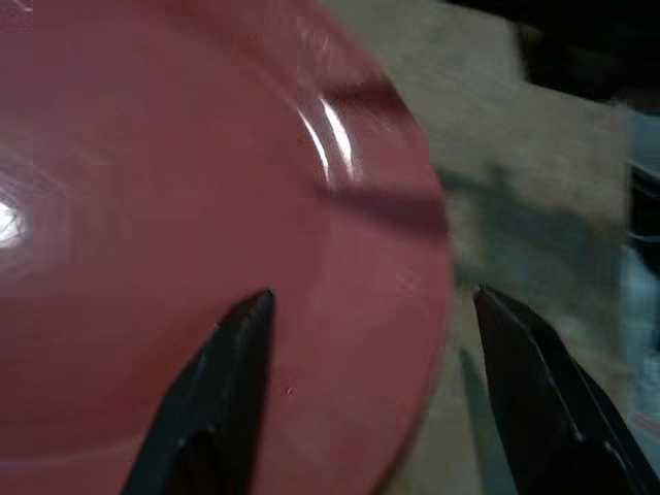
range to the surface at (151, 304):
4.1 inches
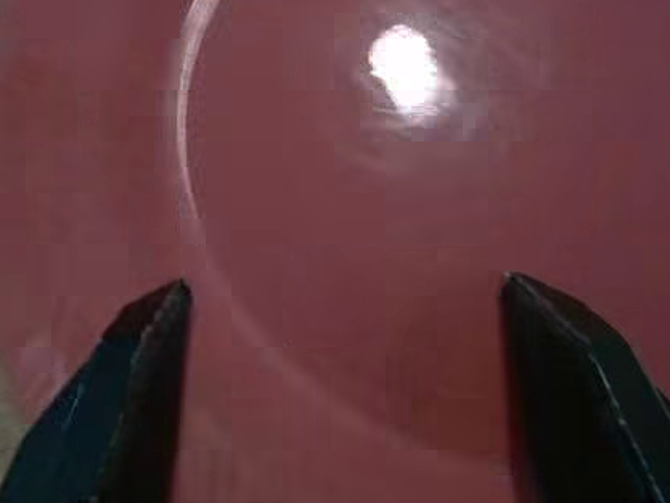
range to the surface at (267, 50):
4.8 inches
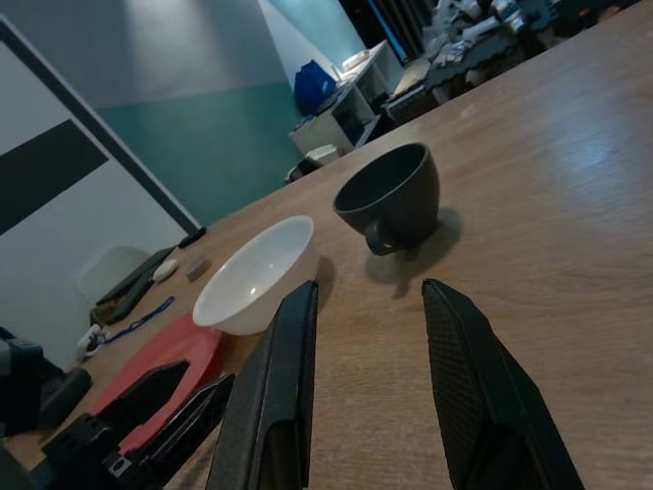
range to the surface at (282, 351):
2.9 inches
